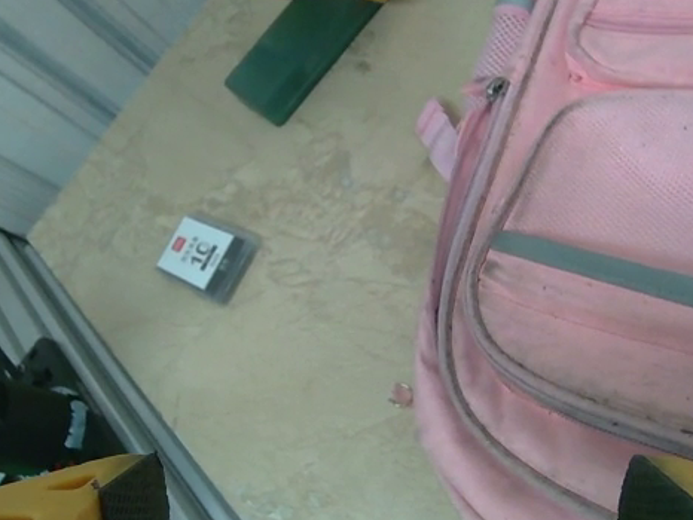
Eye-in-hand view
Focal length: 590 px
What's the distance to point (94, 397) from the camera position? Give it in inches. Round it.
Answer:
18 in
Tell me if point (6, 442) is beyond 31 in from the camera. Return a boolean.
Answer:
false
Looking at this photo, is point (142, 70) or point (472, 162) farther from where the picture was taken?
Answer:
point (142, 70)
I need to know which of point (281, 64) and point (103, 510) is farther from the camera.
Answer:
point (281, 64)
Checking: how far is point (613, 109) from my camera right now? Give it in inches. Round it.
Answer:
10 in
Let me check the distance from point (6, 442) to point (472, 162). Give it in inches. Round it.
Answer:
14 in
